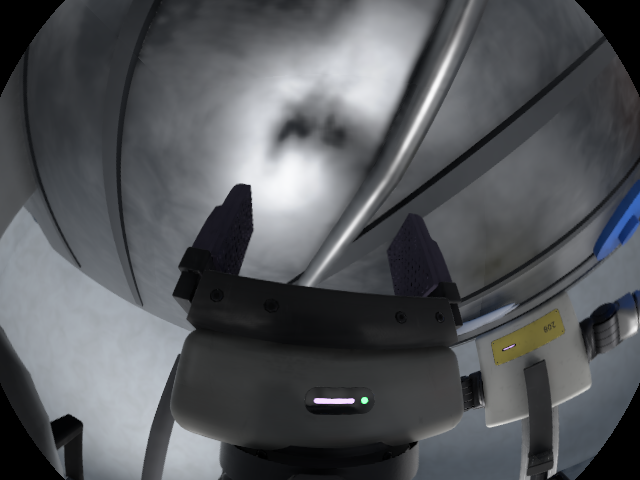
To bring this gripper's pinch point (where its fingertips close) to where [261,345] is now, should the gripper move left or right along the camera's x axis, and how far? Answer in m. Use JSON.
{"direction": "left", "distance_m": 0.021}

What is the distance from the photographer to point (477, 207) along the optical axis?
0.165 metres

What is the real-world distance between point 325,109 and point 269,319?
4.84 inches

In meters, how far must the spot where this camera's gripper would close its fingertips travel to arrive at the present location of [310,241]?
0.084

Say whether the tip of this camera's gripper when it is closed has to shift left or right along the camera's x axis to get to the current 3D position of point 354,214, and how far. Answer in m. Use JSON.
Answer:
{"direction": "right", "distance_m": 0.021}

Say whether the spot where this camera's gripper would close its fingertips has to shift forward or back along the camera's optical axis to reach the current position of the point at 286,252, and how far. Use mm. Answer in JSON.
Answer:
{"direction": "forward", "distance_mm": 98}

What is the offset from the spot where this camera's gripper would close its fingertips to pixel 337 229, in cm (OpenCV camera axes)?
(1.0, 0.3, 4.6)

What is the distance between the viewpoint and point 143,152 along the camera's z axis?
13.2cm

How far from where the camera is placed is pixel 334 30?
7.7 centimetres

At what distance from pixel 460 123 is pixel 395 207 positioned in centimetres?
8.9

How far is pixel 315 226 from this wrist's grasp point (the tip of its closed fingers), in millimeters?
67

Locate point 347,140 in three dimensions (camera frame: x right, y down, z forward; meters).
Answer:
(0.019, -0.068, 0.133)

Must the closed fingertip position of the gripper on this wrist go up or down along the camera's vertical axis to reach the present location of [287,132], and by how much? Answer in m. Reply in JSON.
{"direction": "up", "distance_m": 0.061}

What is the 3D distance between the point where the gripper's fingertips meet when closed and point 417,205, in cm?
8.3

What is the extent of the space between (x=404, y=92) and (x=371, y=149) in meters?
0.048

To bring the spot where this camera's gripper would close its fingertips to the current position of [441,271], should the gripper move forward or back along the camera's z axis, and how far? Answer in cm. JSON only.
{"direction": "back", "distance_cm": 3.9}

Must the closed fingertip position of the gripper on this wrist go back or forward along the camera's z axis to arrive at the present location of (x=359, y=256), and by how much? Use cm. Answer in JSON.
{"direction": "forward", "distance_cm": 8.4}

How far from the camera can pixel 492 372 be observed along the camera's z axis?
0.334 meters

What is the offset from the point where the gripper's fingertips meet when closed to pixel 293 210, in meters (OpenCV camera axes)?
(-0.028, -0.014, 0.052)

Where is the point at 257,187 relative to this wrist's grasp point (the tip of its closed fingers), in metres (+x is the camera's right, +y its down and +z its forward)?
(-0.056, -0.031, 0.035)
